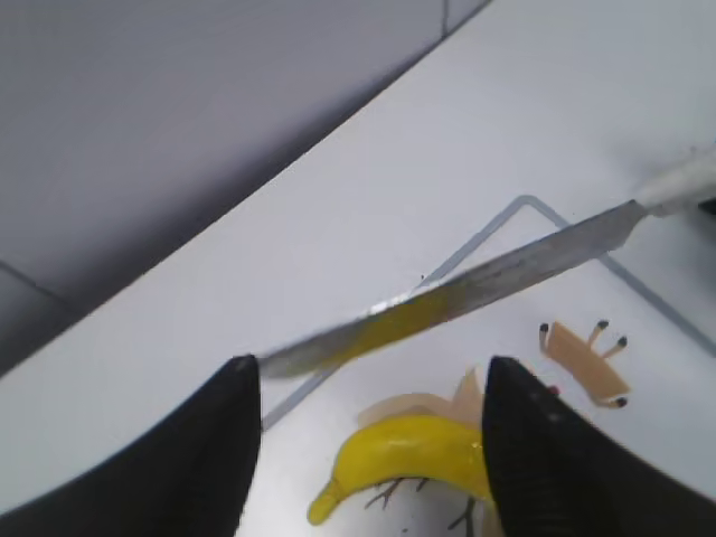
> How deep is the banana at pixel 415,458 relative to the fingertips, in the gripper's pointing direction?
6.0 inches
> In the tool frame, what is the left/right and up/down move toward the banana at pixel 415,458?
1.1 inches right, 5.8 inches down
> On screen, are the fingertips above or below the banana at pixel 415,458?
above
